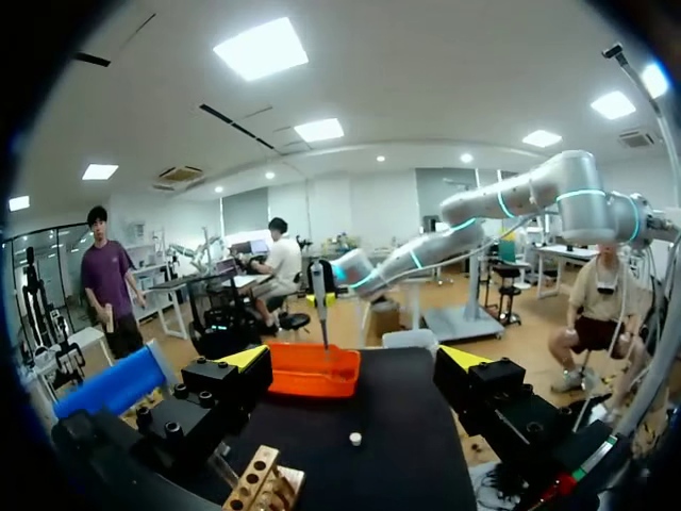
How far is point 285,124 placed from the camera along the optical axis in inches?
95.27

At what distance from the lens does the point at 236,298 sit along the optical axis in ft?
5.38

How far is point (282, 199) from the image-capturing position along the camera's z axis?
5.44 m

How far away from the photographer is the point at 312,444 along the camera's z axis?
1.180 ft

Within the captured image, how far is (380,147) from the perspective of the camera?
342.9 cm

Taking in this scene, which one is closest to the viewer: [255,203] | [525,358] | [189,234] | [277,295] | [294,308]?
[525,358]

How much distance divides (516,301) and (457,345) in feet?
5.29

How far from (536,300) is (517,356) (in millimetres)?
1689

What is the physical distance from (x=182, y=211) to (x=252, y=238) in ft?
7.00

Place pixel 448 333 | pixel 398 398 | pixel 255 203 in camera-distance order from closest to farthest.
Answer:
pixel 398 398
pixel 448 333
pixel 255 203

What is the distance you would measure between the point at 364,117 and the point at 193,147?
7.925 ft

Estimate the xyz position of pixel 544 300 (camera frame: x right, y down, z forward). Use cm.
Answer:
(291.2, 52.5, 245.8)

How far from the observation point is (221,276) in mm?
1619

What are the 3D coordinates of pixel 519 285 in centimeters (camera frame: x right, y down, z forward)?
(293.5, 34.7, 313.6)

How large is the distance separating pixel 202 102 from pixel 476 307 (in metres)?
3.56

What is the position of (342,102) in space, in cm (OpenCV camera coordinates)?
(-10.5, -185.4, 208.0)

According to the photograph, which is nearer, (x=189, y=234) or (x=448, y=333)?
(x=448, y=333)

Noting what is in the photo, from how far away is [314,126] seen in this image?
257.0cm

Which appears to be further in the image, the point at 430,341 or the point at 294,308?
the point at 294,308

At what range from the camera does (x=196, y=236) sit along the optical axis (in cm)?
486.2

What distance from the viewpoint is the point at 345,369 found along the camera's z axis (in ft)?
2.07

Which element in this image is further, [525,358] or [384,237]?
[384,237]

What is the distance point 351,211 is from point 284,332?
3424mm
